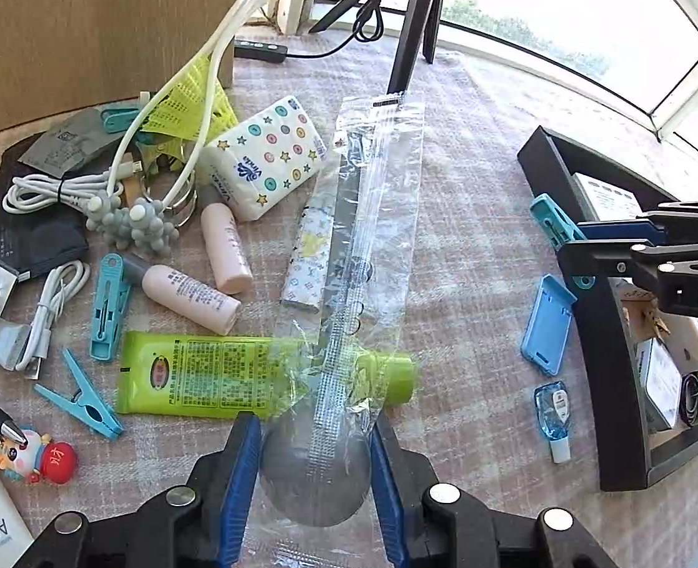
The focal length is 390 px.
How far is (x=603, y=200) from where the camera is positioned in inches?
12.15

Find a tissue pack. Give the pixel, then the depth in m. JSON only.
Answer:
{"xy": [267, 159], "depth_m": 0.213}

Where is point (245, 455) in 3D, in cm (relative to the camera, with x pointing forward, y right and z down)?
(9.2, -2.7, 4.5)

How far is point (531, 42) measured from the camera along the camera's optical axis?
0.479 m

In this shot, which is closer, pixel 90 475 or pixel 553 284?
pixel 90 475

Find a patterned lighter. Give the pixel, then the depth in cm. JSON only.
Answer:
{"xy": [310, 253], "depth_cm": 22.0}

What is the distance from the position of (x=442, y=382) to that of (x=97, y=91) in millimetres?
339

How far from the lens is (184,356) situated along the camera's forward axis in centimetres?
17.7

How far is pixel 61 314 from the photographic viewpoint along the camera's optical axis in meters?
0.172

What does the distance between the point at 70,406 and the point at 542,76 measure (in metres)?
0.699

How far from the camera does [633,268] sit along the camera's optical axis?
0.493ft

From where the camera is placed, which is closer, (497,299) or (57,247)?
(57,247)

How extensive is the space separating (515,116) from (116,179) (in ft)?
1.368

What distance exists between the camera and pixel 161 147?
21.9cm

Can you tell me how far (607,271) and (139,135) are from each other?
293 mm

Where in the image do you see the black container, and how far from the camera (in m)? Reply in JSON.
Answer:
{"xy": [600, 334], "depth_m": 0.248}

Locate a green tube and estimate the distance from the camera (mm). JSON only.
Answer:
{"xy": [220, 375], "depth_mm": 178}

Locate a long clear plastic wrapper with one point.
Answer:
(369,222)

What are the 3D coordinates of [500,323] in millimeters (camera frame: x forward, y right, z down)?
(251, 105, 26)

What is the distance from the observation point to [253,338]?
0.189 metres

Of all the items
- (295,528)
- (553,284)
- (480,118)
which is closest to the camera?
(295,528)

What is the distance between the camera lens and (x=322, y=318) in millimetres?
119

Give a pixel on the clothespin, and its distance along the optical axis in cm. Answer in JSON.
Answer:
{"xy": [553, 220], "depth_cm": 18.3}
